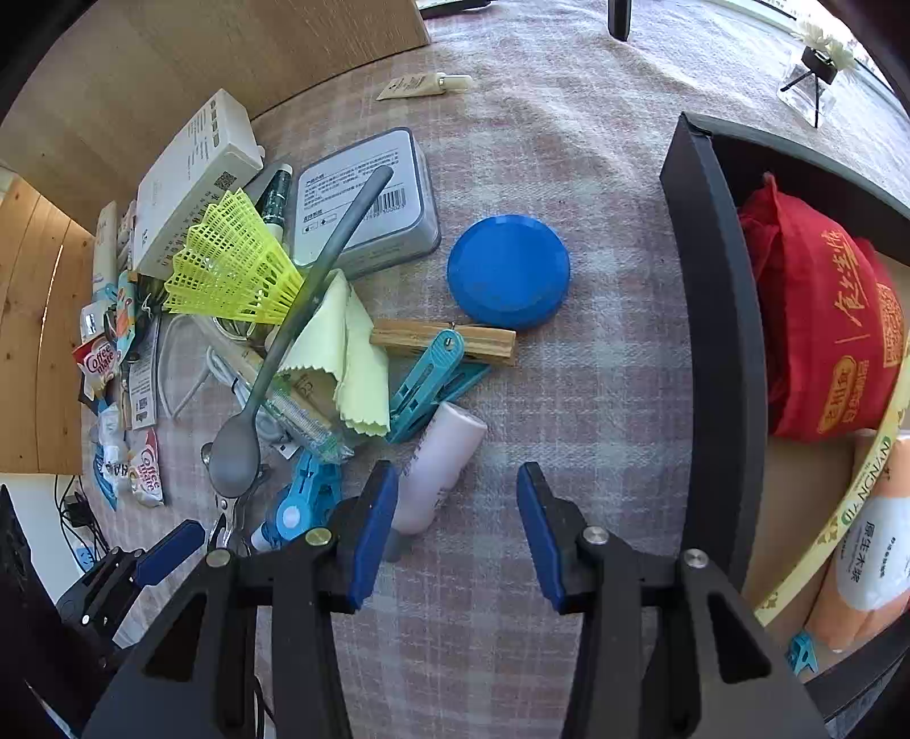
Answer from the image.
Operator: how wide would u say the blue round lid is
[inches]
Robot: 1.9
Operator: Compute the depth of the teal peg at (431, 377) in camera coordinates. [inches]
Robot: 4.9
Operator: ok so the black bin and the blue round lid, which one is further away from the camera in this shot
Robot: blue round lid
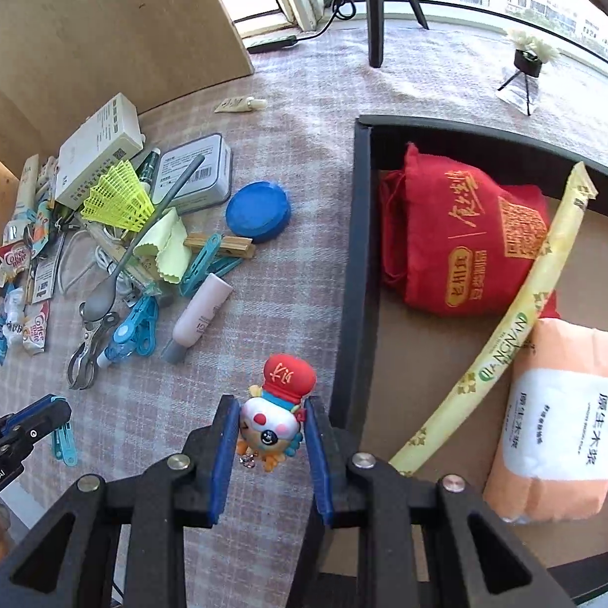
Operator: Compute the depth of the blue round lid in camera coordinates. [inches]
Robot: 8.3
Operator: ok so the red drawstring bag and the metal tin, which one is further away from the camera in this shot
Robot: metal tin
